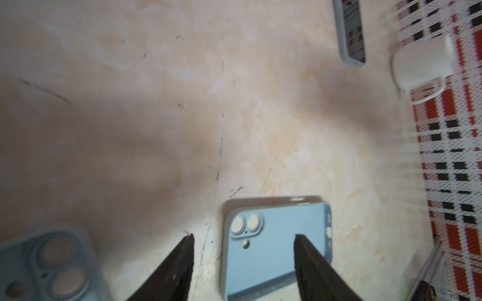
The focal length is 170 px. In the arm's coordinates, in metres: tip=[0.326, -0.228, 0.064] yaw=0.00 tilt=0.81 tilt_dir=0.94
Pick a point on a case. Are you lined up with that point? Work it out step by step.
Case: at (276, 250)
Where the gripper would land if lowered straight down: (207, 224)
Error right in the image: about 0.076 m
Error up in the image: about -0.034 m
Image right, in the arm's axes = (cos(yaw), sin(yaw)) = (cos(0.00), sin(0.00)) = (1.000, 0.000)
Image up, in the arm's axes = (-sin(yaw), cos(yaw)) = (0.000, 1.000)
Move = error right * image right + error up * image up = 0.076 * (1.000, 0.000) + (-0.034) * (0.000, 1.000) = (0.076, -0.034) m
Target = tip + move = (0.326, -0.228) + (0.076, -0.034) = (0.402, -0.262) m
Length of the move = sqrt(0.076^2 + (-0.034)^2) = 0.083 m
Lined up (within 0.02 m)? 0.083 >= 0.02, so no
